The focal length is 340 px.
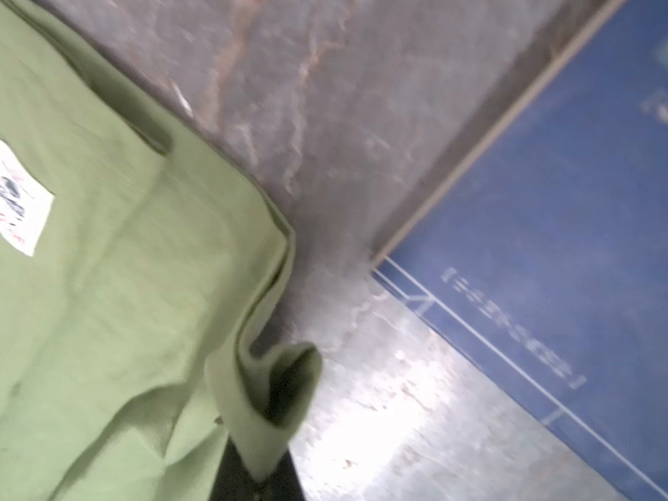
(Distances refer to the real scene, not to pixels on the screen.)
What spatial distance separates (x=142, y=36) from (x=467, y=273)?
147mm

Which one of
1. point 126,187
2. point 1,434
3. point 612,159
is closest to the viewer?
point 612,159

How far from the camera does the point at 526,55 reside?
0.365 feet

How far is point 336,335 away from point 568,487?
92 millimetres

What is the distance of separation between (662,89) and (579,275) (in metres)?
0.047

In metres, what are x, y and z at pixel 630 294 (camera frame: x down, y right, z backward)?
(0.011, 0.080, -0.114)

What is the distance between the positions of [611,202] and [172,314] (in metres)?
0.152

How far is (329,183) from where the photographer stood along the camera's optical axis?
12.7 centimetres

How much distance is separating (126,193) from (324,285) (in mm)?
90

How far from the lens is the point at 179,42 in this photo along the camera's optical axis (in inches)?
4.78

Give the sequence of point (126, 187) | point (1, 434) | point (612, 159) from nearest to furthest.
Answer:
point (612, 159) → point (126, 187) → point (1, 434)

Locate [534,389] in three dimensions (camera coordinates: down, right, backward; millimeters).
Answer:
(41, 61, -125)

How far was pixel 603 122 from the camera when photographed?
0.104m

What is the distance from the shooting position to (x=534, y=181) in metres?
0.110

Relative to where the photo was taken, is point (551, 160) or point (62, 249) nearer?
point (551, 160)

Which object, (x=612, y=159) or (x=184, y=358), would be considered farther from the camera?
(x=184, y=358)

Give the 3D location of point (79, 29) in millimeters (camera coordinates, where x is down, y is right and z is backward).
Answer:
(-89, -109, -124)

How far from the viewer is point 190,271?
0.137m

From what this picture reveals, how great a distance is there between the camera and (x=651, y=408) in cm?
12.1

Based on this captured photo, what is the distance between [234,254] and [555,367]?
11.2cm

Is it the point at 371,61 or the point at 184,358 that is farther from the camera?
the point at 184,358

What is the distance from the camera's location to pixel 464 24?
111 mm

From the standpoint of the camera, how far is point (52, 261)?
0.446 feet
